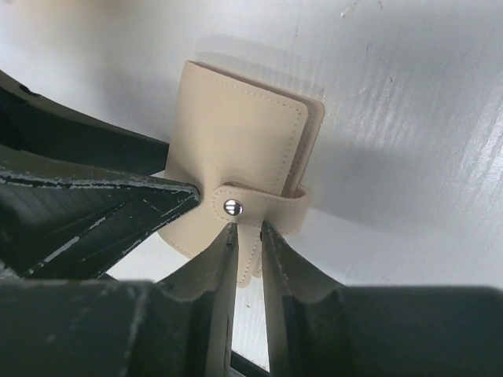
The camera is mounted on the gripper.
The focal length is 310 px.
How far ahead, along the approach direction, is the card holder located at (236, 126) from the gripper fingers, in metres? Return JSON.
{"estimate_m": 0.037}

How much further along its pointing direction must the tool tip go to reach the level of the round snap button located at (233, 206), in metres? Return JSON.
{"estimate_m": 0.011}

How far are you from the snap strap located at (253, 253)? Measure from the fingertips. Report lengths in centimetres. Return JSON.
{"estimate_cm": 1.9}

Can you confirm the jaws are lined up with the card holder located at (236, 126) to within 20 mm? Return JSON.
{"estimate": false}

